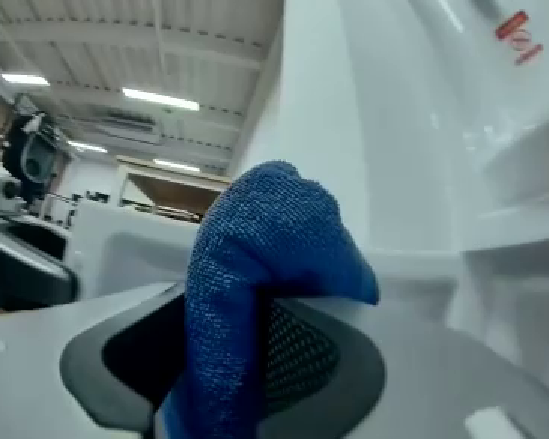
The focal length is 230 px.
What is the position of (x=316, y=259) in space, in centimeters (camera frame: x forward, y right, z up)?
(9.4, 1.7, -1.6)

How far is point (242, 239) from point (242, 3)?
2.954m

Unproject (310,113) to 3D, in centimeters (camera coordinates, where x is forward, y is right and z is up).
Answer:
(58.4, 10.7, 28.3)

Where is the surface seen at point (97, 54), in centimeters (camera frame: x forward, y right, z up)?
(222.7, -266.9, 245.7)

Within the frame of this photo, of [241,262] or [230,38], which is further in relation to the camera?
[230,38]

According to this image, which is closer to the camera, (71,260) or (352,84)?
(71,260)

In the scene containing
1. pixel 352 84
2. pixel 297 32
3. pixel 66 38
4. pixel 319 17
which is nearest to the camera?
pixel 352 84

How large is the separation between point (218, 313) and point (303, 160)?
552 mm

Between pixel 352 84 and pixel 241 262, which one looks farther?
pixel 352 84

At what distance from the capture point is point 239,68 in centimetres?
275.2

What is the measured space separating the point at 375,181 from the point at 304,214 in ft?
0.975

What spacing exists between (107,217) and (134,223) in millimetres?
22

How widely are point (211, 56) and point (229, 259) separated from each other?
3.186m

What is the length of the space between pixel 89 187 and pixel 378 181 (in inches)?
227.97

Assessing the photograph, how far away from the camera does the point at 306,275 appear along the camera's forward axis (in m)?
0.094

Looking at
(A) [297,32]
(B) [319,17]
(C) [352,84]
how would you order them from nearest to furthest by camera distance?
1. (C) [352,84]
2. (B) [319,17]
3. (A) [297,32]

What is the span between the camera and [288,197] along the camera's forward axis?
0.092m

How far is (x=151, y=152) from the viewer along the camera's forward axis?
449.9cm

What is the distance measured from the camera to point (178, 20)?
1969 millimetres

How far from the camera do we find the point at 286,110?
0.816 metres

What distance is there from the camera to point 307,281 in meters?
0.095

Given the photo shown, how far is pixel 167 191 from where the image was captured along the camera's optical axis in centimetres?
131.7

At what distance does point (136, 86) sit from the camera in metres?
3.030
